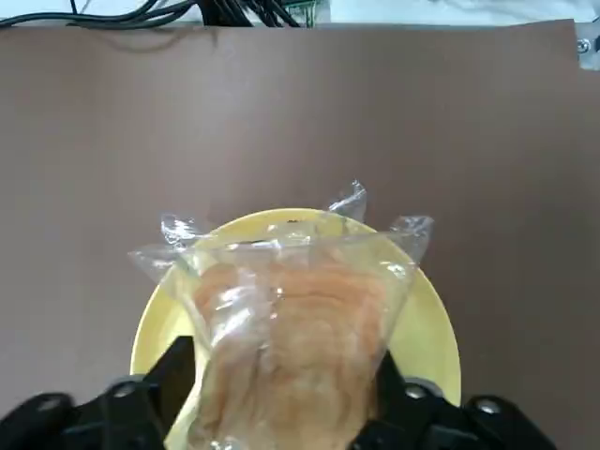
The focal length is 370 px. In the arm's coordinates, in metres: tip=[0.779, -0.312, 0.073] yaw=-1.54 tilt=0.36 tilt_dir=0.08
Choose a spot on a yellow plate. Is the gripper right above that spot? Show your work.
Yellow plate: at (427, 319)
Where the gripper would land: (282, 348)
Error right in the image ≈ 0.081 m
Error up in the image ≈ 0.012 m
Image right, in the arm's axes = (cos(yaw), sin(yaw)) = (cos(-1.54), sin(-1.54)) = (0.031, -1.000)
Image up, in the arm's axes = (-sin(yaw), cos(yaw)) = (1.000, 0.031)
Move = error right × image right + error up × image up = 0.081 × (0.031, -1.000) + 0.012 × (1.000, 0.031) = (0.015, -0.081) m
Target = tip + move = (0.779, -0.312) + (0.015, -0.081) = (0.794, -0.393) m
Length of the move = √(0.015² + (-0.081)²) = 0.082 m
Lined up (within 0.02 m)? 0.082 ≥ 0.02, so no
